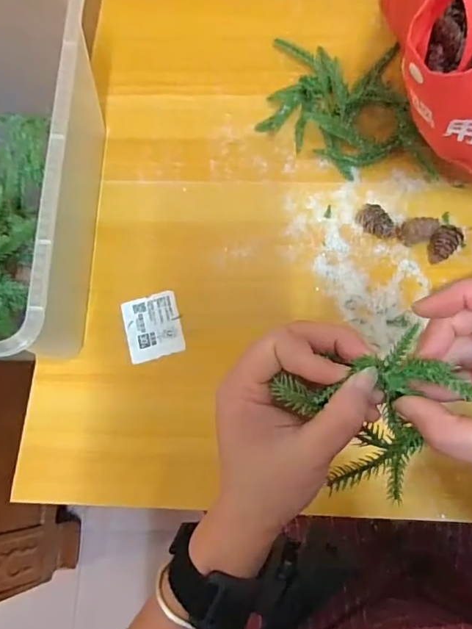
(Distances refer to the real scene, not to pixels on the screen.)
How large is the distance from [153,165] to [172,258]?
0.102 meters

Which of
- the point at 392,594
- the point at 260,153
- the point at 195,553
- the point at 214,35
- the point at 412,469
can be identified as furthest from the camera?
the point at 214,35

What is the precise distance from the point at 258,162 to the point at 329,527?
358 millimetres

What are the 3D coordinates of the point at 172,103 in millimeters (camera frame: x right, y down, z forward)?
(-58, -213, 522)

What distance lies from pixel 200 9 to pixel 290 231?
0.295 meters

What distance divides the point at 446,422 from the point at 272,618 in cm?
29.0

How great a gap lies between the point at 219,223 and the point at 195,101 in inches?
5.67

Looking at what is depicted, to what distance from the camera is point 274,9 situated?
538mm

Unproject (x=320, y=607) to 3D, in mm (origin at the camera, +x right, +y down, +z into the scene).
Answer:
(76, 259, 395)

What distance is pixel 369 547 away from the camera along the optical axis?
42.0cm

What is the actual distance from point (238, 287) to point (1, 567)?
1.892 ft

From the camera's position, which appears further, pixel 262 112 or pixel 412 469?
pixel 262 112

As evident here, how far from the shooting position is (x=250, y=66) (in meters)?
0.522

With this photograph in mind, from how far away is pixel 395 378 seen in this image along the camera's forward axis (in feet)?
0.704

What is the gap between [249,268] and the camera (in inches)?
17.56

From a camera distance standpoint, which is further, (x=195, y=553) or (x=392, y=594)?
(x=392, y=594)

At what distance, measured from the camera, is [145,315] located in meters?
0.453

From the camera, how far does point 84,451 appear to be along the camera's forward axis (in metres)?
0.433

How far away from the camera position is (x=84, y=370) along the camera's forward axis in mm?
449

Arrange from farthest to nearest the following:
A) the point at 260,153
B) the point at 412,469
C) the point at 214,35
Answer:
the point at 214,35
the point at 260,153
the point at 412,469

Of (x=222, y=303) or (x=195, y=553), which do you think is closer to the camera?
(x=195, y=553)

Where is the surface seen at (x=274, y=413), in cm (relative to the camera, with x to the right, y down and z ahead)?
(2.0, 4.7, 22.1)

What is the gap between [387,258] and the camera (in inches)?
16.40
